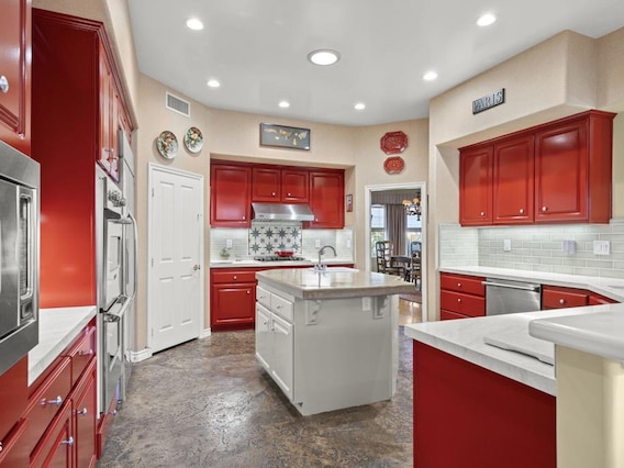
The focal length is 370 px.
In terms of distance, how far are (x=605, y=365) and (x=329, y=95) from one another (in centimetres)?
411

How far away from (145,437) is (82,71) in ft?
6.97

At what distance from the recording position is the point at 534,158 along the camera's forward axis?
3.62m

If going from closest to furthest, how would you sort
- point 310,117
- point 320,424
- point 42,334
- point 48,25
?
point 42,334 → point 48,25 → point 320,424 → point 310,117

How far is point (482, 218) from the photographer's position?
4171mm

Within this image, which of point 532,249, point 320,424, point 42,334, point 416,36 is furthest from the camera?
point 532,249

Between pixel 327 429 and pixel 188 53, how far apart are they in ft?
10.7

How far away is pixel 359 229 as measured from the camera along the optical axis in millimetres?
5429

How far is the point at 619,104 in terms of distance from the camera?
2.96m

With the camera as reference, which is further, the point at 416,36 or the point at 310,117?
the point at 310,117

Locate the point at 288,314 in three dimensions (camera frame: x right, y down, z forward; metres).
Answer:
(-0.17, 0.56, 2.55)

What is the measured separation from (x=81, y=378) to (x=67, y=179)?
0.97 meters

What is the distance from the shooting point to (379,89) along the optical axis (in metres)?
4.13

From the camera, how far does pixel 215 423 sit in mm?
2406

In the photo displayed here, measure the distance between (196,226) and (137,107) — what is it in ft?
4.64

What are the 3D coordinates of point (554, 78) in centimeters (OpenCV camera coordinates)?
(198, -127, 302)

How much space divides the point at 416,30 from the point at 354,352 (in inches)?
101

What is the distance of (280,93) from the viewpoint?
4.24 metres

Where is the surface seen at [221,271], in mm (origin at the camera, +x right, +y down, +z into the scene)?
(-1178, 493, 4736)

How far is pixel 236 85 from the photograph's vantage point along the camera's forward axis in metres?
3.97

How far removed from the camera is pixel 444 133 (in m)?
4.19

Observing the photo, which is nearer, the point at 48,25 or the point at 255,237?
the point at 48,25

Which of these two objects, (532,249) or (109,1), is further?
(532,249)
